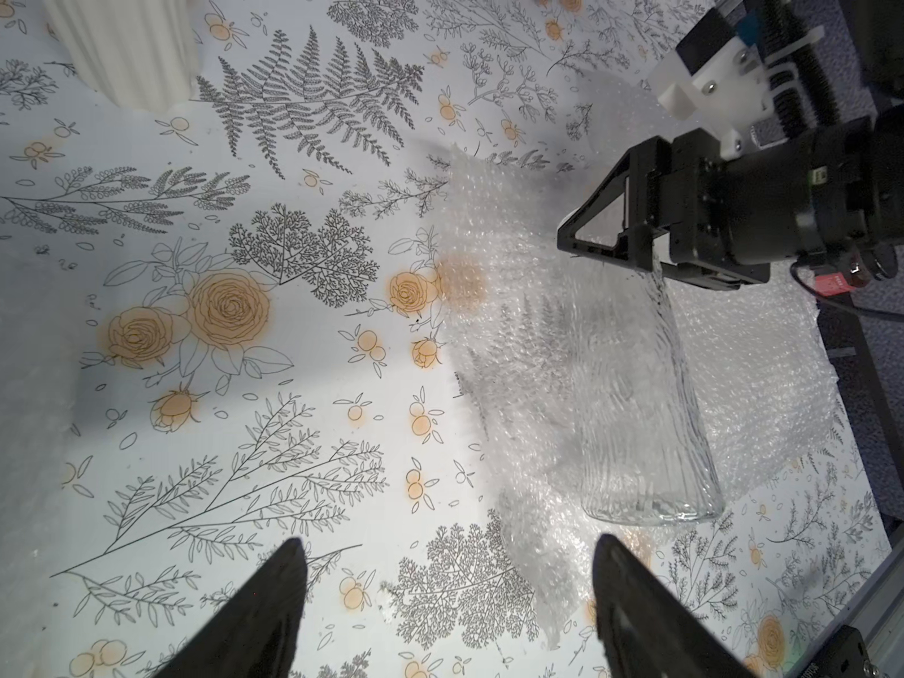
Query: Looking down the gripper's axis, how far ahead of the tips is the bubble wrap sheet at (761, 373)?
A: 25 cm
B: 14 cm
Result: A: 25 cm
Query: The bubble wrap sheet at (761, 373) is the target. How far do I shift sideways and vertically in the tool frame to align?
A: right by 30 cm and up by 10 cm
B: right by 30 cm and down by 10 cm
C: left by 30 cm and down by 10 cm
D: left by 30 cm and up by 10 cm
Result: B: right by 30 cm and down by 10 cm
